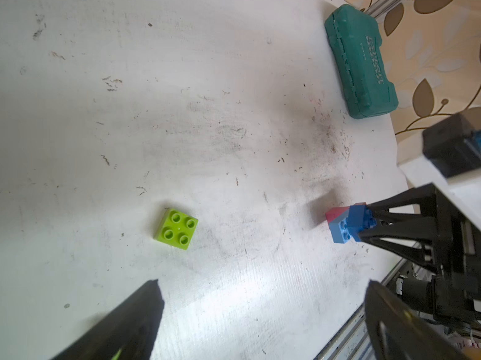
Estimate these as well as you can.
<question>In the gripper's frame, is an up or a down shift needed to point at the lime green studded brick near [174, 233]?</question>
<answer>In the end effector's frame, pointing straight at the lime green studded brick near [174, 233] requires the gripper to move down.</answer>
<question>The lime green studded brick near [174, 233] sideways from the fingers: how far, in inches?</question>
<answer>With respect to the gripper tips, the lateral displacement of the lime green studded brick near [174, 233] is 3.5 inches left.</answer>
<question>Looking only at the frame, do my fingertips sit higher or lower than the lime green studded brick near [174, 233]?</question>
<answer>In the frame, the fingertips appear lower than the lime green studded brick near [174, 233].</answer>
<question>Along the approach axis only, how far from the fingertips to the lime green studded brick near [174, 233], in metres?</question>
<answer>For the fingertips to be even with the lime green studded brick near [174, 233], the arm must advance 0.098 metres.</answer>
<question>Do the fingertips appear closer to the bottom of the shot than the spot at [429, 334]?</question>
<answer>No.</answer>
